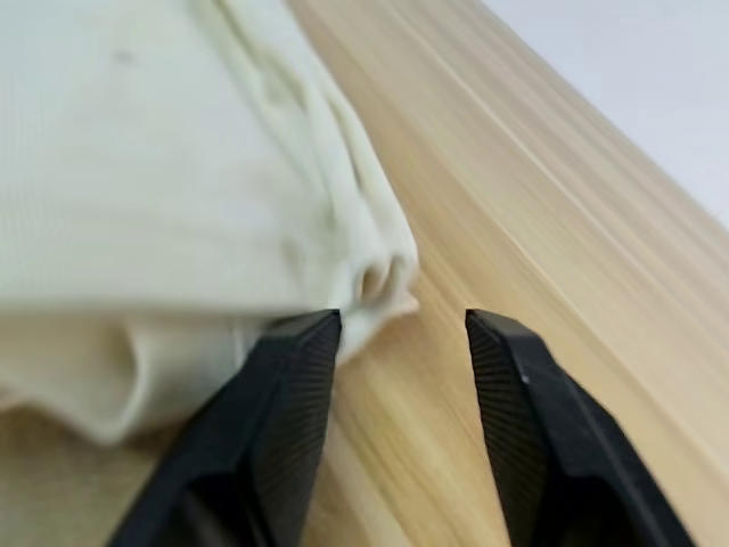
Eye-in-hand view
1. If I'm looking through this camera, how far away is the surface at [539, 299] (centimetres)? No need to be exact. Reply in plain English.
The z-distance from the camera to the surface at [539, 299] is 17 centimetres.
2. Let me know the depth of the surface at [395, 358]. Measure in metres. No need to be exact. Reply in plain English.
Measured from the camera, the surface at [395, 358] is 0.12 metres away.
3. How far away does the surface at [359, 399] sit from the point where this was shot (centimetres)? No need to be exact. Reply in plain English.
The z-distance from the camera to the surface at [359, 399] is 11 centimetres.
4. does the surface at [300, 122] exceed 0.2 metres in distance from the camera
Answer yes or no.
no
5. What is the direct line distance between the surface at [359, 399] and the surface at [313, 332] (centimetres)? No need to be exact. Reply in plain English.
The vector from the surface at [359, 399] to the surface at [313, 332] has a length of 4 centimetres.
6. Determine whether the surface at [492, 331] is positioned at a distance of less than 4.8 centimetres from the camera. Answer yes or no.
no
